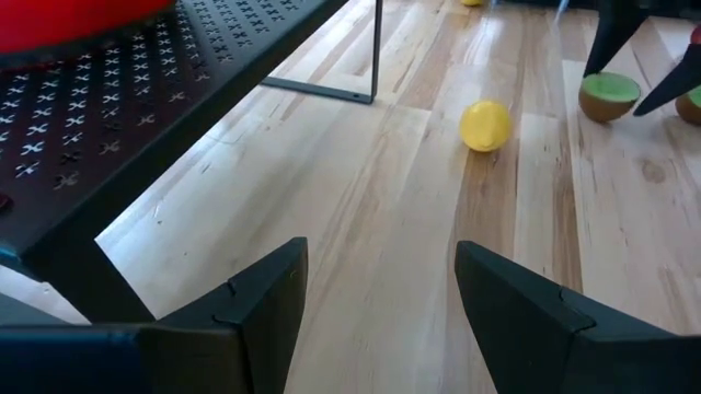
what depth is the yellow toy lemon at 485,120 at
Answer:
That's 299 millimetres.
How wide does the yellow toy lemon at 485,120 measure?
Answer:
41 millimetres
